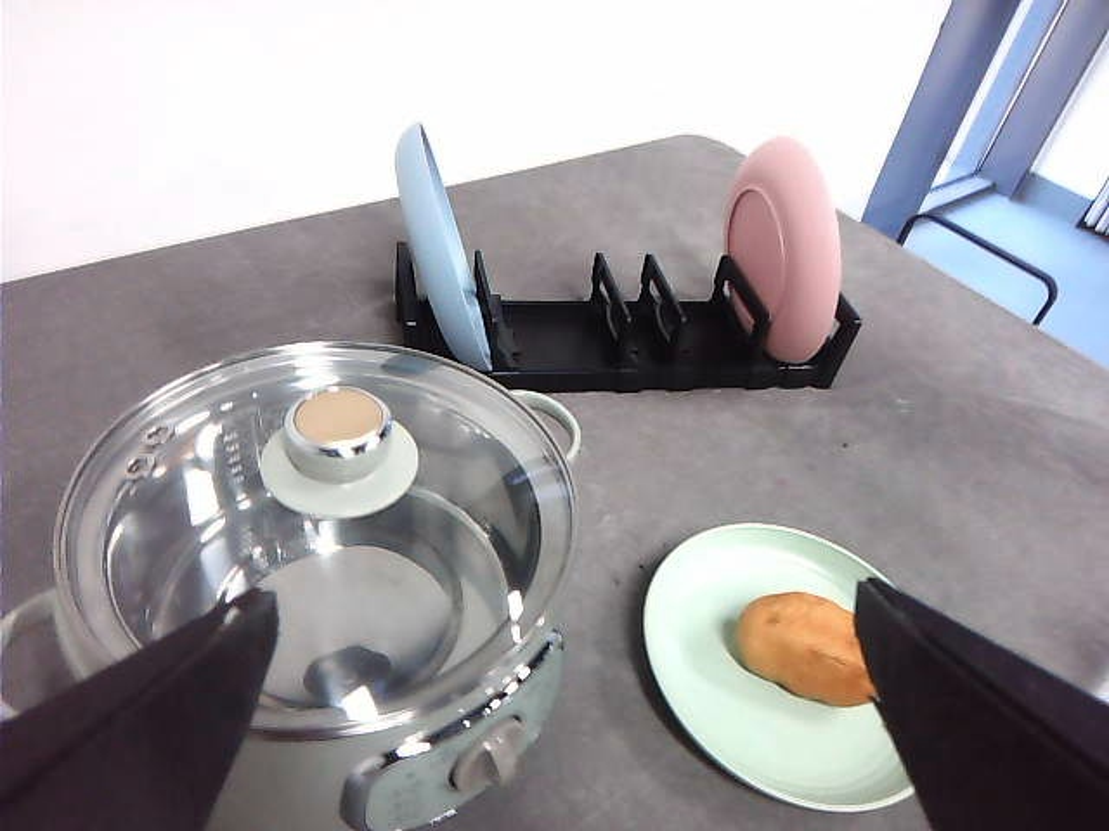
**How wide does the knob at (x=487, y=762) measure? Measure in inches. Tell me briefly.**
It's about 1.5 inches across.

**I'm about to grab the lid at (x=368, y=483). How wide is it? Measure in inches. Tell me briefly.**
Best guess: 9.2 inches.

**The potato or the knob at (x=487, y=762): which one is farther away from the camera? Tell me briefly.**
The potato is the farther one.

